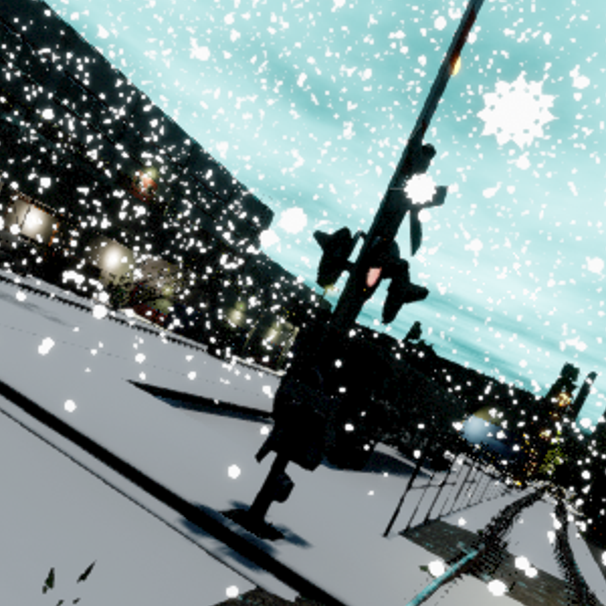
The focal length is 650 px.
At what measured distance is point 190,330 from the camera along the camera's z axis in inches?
1925

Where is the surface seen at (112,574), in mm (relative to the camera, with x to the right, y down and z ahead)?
(-1702, 2430, 5365)

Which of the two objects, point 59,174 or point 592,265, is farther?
point 59,174

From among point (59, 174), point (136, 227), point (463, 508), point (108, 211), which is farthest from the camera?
point (136, 227)

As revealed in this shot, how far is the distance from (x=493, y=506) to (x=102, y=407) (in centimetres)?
2126

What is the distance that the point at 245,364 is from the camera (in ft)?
169

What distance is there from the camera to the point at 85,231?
46726mm

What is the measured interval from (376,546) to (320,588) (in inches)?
135

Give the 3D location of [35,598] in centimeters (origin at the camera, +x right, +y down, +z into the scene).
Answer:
(-198, 219, 435)

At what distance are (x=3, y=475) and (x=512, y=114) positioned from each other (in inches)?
248

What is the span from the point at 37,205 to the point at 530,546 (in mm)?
33975

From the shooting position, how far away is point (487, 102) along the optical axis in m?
1.85

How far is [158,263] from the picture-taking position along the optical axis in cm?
5340

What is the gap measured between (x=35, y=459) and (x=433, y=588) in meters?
5.49

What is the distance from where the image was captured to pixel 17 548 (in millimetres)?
4960

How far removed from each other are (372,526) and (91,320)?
21.8 meters

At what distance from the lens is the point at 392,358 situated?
20.5 m

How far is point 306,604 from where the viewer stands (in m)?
6.65

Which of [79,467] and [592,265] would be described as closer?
[592,265]

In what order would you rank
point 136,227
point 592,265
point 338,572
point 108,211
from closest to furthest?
point 592,265 → point 338,572 → point 108,211 → point 136,227

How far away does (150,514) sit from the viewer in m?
7.37

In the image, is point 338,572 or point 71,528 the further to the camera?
point 338,572

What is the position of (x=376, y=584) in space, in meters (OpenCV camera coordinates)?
(0.90, 3.57, 8.03)
